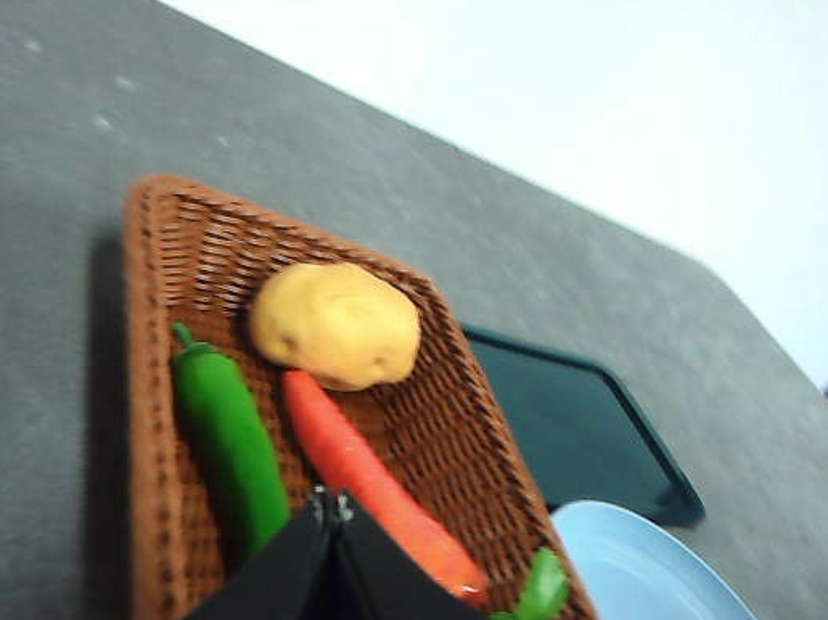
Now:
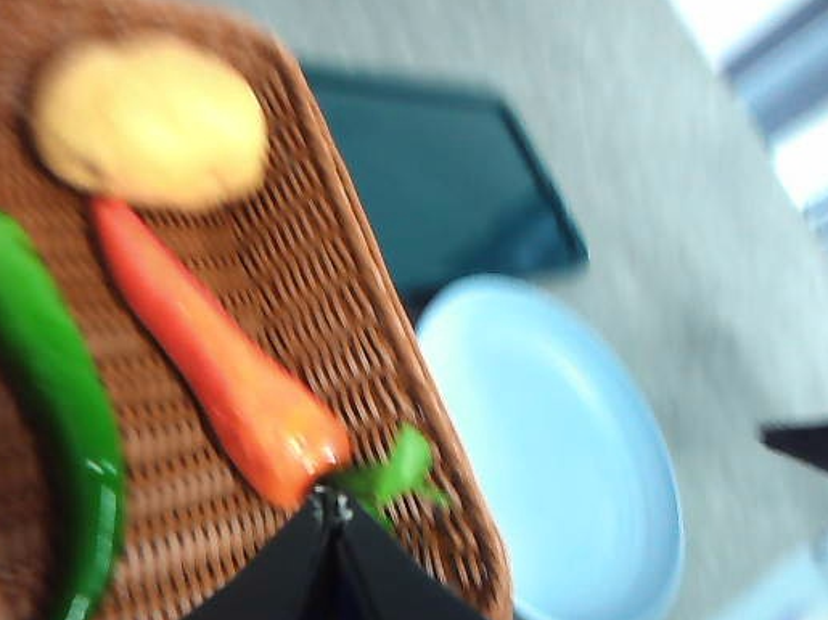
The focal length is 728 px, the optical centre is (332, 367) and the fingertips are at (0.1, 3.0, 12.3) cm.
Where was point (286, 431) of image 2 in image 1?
[431, 562]
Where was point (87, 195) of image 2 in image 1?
[282, 366]
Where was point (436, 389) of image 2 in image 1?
[563, 549]
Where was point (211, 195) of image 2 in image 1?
[374, 379]
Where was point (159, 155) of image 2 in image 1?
[342, 335]
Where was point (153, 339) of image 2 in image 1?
[318, 479]
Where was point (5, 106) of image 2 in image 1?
[230, 308]
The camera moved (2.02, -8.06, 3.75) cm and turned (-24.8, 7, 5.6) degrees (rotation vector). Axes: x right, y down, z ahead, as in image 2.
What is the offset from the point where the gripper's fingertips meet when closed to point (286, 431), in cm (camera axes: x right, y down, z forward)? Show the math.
In image 1: (431, 562)
Lens distortion: small
Corrected for the turn = (431, 562) rotated by (24.8, -7, -5.6) degrees = (342, 235)
Parallax in y = 235 - 431 = -196 px
Pixels from centre = 235 - 367 = -132 px
Depth = (focal length × move down - pixels from centre × move ahead) / parallax = (728 × (-8.06) - (-132) × 3.75) / (-196) = (-5867.68 - (-495)) / (-196) = -5372.68 / (-196) = 27.4 cm
Right of the camera = (x - centre x) × depth / focal length = (286 - 332) × 27.4 / 728 = -1.7 cm
Down from the camera = (y - centre y) × depth / focal length = (431 - 367) × 27.4 / 728 = 2.4 cm
Offset = (right, down, depth) - fingertips = (-1.7, 2.4, 27.4) - (0.1, 3.0, 12.3) = (-1.8, -0.6, 15.1) cm
If I closed now, would that point be between the fingertips? no
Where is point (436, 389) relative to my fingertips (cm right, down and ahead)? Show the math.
In image 1: (563, 549)
Lens distortion: small
Corrected for the turn = (563, 549) rotated by (24.8, -7, -5.6) degrees = (467, 210)
Parallax in y = 210 - 389 = -179 px
Pixels from centre = 210 - 367 = -157 px
Depth = (focal length × move down - pixels from centre × move ahead) / parallax = (728 × (-8.06) - (-157) × 3.75) / (-179) = (-5867.68 - (-588.75)) / (-179) = -5278.93 / (-179) = 29.5 cm
Right of the camera = (x - centre x) × depth / focal length = (436 - 332) × 29.5 / 728 = 4.2 cm
Down from the camera = (y - centre y) × depth / focal length = (389 - 367) × 29.5 / 728 = 0.9 cm
Offset = (right, down, depth) - fingertips = (4.2, 0.9, 29.5) - (0.1, 3.0, 12.3) = (4.1, -2.1, 17.2) cm
If I closed now, would that point be between the fingertips? no
